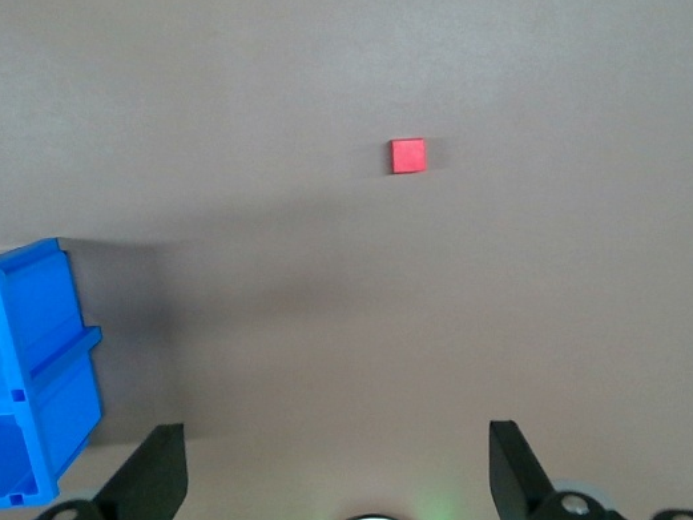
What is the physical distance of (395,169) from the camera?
55.9 cm

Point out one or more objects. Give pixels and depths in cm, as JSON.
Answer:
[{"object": "blue bin", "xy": [11, 389], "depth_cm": 50.6}, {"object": "red cube", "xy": [409, 156], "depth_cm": 55.6}]

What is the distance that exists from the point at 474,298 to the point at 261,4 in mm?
417

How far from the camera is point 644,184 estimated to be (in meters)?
0.588

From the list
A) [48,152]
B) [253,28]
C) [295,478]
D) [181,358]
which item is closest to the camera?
[253,28]

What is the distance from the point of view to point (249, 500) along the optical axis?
718 mm

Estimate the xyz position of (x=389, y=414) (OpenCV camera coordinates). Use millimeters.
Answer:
(56, 202, 677)

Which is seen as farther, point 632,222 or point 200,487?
point 200,487

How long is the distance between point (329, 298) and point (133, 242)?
24.2cm

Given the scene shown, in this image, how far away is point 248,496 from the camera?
2.350 ft

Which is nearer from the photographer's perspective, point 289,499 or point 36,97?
point 36,97

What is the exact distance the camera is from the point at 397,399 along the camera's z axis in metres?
0.671

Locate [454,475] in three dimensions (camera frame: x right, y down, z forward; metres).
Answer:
(0.147, 0.293, 0.700)

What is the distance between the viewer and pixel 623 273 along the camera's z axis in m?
0.619

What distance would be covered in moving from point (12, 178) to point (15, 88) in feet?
0.334

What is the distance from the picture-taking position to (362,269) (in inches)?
24.64

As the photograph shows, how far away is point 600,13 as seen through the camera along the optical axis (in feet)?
1.771

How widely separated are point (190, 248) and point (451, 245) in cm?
31.2
